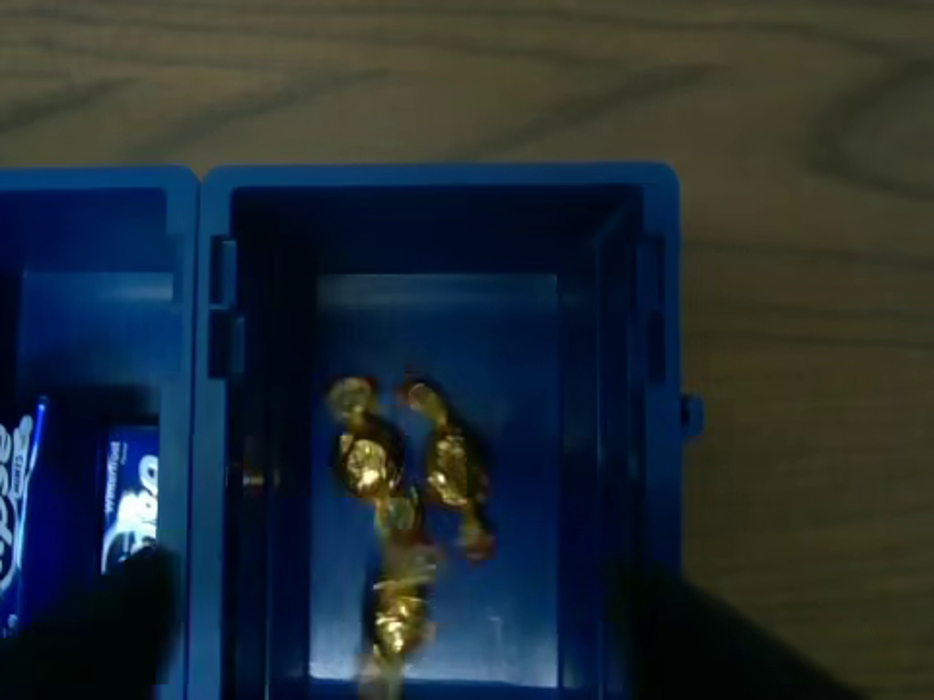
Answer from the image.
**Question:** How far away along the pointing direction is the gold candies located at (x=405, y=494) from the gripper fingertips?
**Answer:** ~8.0 cm.

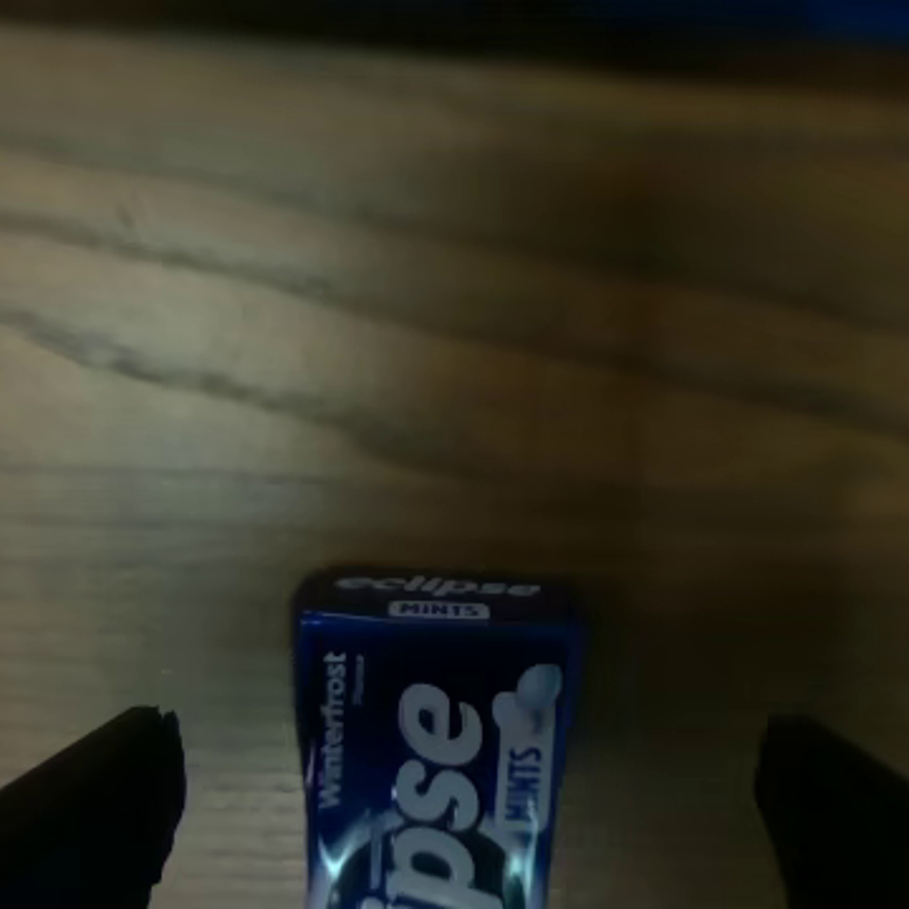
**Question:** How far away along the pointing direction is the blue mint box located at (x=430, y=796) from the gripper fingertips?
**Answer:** ~1.6 cm.

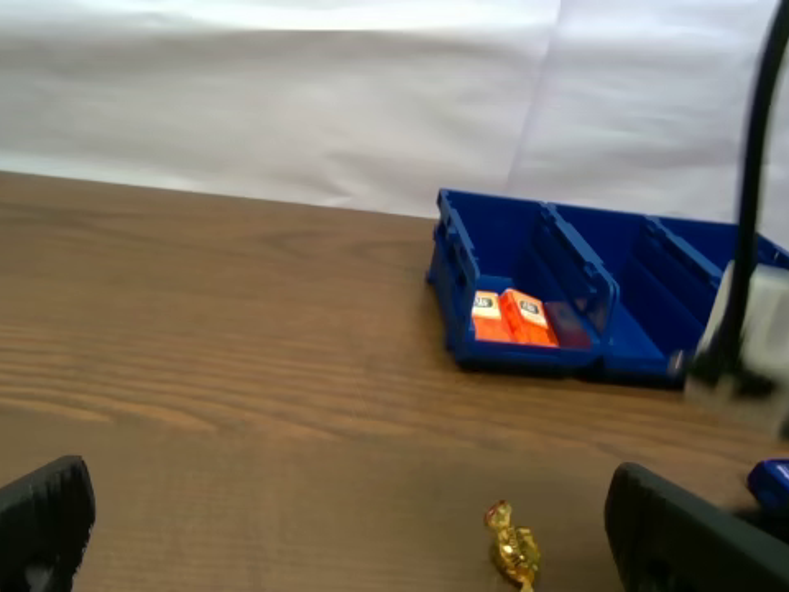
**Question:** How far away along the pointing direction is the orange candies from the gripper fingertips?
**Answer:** ~29.2 cm.

